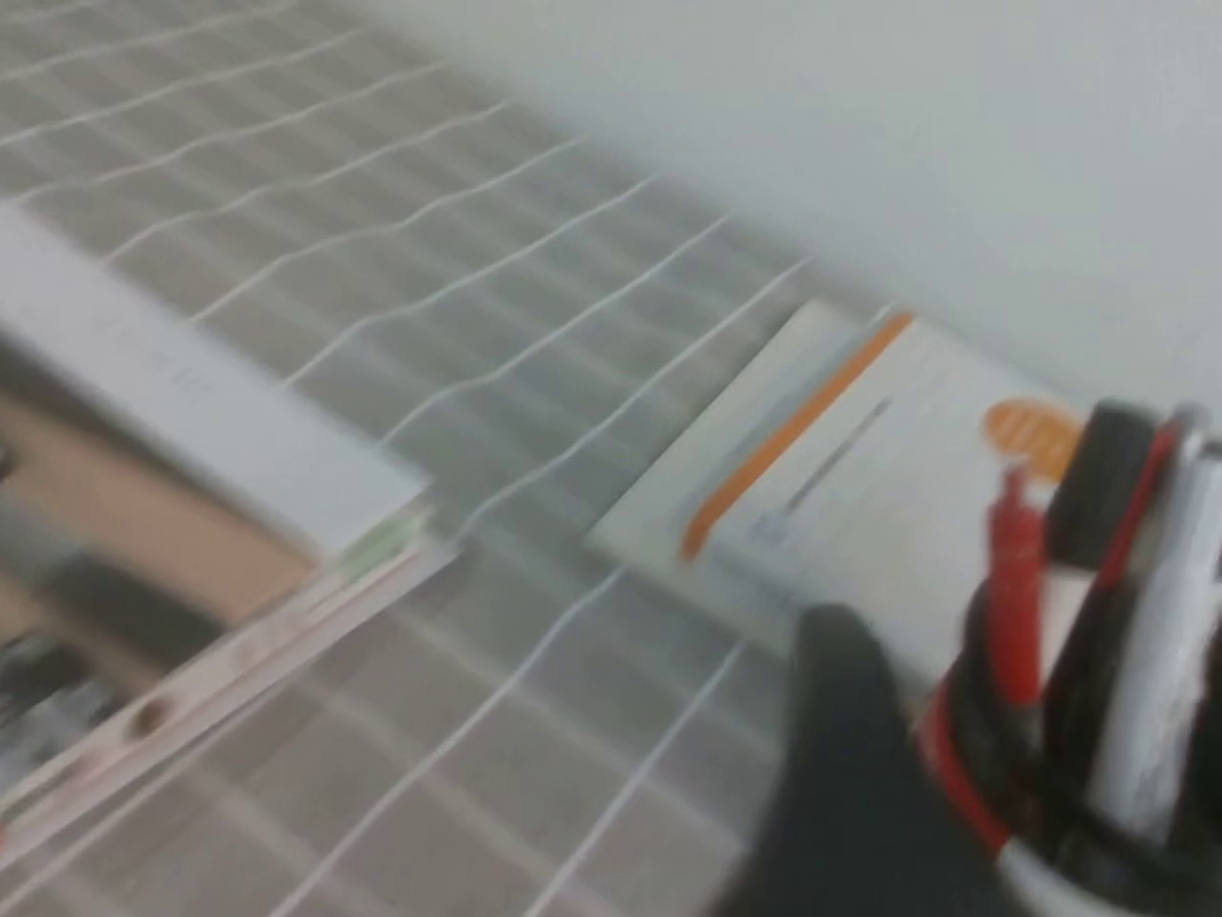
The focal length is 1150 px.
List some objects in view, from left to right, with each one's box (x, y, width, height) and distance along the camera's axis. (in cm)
open cardboard box: [0, 206, 451, 656], 33.2 cm
white box: [0, 206, 453, 654], 35.9 cm
white box: [592, 304, 489, 389], 44.3 cm
black plastic part: [947, 590, 275, 327], 25.1 cm
red pen: [987, 466, 57, 273], 26.3 cm
black plastic part: [1046, 401, 111, 168], 27.5 cm

